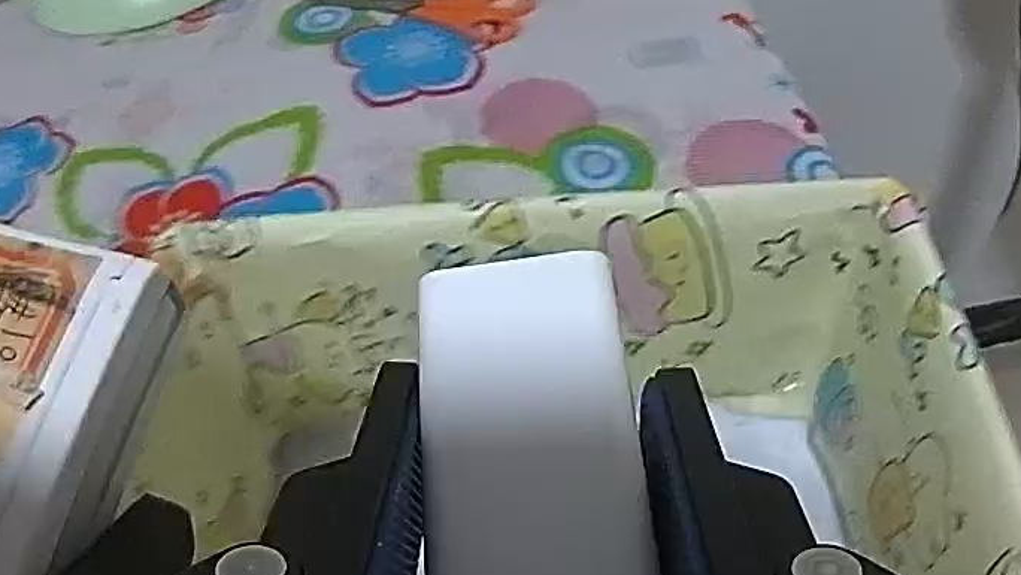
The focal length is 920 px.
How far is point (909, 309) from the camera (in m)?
0.207
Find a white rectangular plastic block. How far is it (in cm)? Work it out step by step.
Pixel: (538, 505)
Edges: (424, 468), (638, 443)
Size in pixels = √((638 - 424)² + (468 - 443)²) = 215 px
True size ≈ 2.4 cm
Distance from the camera = focal length · true size / size in pixels = 920 · 2.4 / 215 = 10.3 cm
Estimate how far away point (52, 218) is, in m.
0.381
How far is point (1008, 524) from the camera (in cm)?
15.6
